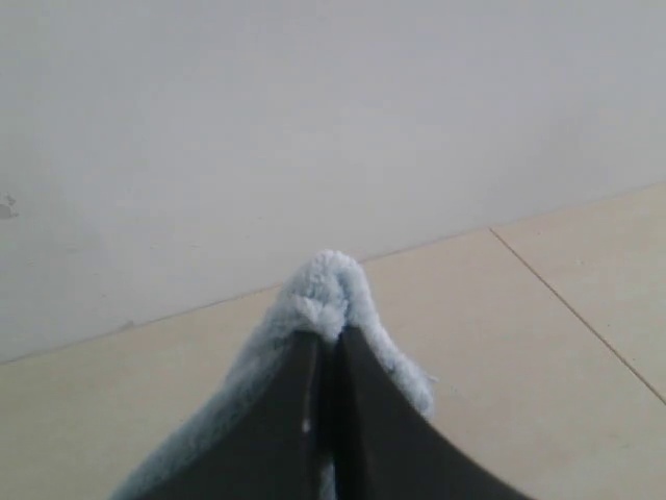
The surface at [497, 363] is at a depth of 608 millimeters.
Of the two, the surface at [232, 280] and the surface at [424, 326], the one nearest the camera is the surface at [424, 326].
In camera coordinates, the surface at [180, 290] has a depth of 769 millimeters.
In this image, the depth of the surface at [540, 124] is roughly 765 millimeters.
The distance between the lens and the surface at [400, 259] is 812 millimeters.
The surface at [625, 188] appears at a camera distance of 873 millimeters.
